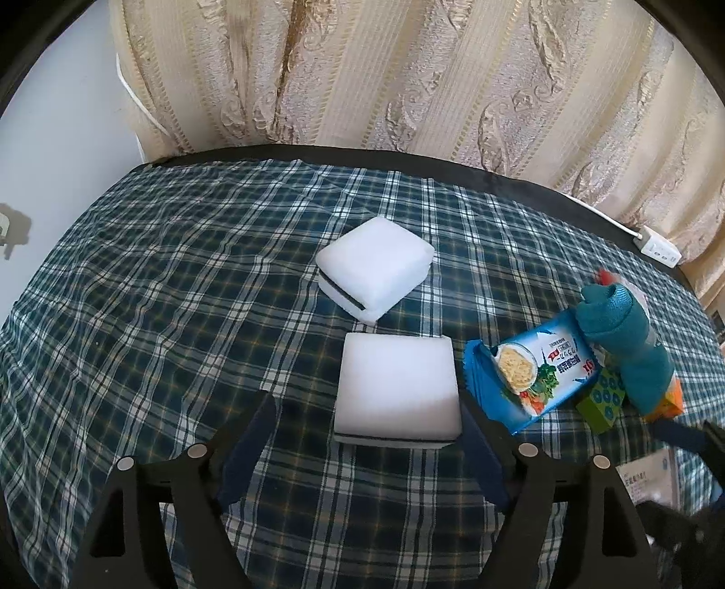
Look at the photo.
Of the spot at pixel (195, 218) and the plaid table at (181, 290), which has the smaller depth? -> the plaid table at (181, 290)
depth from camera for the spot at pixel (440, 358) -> about 11.5 cm
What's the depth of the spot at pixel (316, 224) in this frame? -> about 21.3 cm
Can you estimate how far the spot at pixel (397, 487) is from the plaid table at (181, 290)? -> about 17.7 cm
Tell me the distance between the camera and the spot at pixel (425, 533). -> about 9.3 cm
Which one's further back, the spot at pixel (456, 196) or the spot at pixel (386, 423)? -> the spot at pixel (456, 196)
